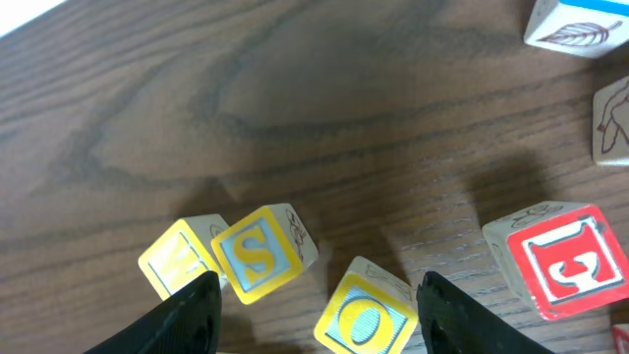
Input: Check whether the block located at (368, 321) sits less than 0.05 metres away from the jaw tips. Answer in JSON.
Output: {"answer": true}
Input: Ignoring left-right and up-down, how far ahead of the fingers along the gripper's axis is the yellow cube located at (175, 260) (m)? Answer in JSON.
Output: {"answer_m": 0.034}
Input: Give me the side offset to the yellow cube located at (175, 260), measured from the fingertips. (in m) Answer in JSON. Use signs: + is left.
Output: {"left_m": 0.059}
